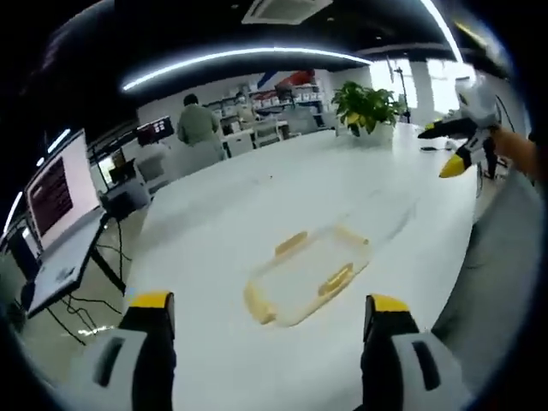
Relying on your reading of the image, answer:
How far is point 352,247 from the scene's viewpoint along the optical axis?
0.272 metres

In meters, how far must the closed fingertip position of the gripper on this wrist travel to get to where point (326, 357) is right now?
0.126

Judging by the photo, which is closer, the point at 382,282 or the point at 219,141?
the point at 382,282

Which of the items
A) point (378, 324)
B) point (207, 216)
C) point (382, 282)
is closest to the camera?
point (378, 324)

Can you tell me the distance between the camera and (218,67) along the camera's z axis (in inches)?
152.18

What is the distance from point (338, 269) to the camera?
24.4cm

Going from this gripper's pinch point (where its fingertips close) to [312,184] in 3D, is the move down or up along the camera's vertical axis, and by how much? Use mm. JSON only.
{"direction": "up", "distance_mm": 132}

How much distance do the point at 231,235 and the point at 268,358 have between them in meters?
0.271

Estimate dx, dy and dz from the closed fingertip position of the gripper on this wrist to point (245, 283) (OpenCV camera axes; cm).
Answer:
(-3.7, 6.0, 14.0)

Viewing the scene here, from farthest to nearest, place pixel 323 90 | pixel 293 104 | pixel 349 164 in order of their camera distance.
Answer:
1. pixel 323 90
2. pixel 293 104
3. pixel 349 164

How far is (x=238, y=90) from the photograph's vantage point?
5.093 metres

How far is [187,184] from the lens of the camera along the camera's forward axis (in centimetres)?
88.3

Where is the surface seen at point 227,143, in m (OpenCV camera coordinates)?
(-0.758, -1.216, 2.943)

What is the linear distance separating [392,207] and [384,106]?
23.91 inches

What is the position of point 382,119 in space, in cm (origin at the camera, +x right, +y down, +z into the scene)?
(53.6, -44.8, 65.7)

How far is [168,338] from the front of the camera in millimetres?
61

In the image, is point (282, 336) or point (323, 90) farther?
point (323, 90)

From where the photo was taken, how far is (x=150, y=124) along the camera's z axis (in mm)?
2482

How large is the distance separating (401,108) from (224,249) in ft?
3.038

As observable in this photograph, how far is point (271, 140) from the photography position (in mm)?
3277

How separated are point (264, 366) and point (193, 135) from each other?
267.2 centimetres

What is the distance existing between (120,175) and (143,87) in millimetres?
2587

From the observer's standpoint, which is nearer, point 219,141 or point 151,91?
point 219,141

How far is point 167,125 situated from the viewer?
2.754 meters

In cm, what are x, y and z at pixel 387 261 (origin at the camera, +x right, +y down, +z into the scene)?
(17.7, 7.4, 22.5)

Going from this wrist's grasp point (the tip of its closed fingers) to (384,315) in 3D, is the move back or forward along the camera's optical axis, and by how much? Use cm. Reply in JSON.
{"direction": "back", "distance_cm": 5.4}

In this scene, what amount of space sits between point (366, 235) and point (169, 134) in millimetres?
3639
